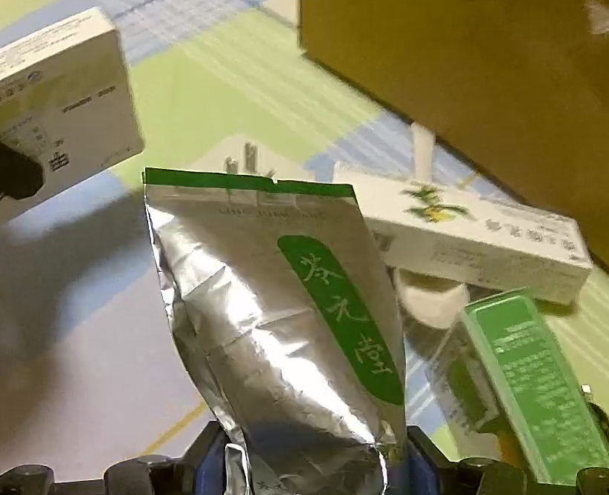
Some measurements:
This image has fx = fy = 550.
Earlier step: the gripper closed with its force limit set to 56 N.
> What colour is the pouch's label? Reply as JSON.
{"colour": "green"}
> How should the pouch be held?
Gently but firmly, without puncturing it
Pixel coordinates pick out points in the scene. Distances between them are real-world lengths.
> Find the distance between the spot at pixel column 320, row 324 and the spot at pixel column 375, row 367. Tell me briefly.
They're about 0.6 in apart.
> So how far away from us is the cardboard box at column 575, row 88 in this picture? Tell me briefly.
Approximately 8.8 in.
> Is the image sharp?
No, it looks somewhat soft, and small print is hard to read.
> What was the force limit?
56 N
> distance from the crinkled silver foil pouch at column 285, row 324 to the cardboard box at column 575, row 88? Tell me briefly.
approx 7.3 in
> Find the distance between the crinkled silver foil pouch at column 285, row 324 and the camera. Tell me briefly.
4.8 in, roughly.
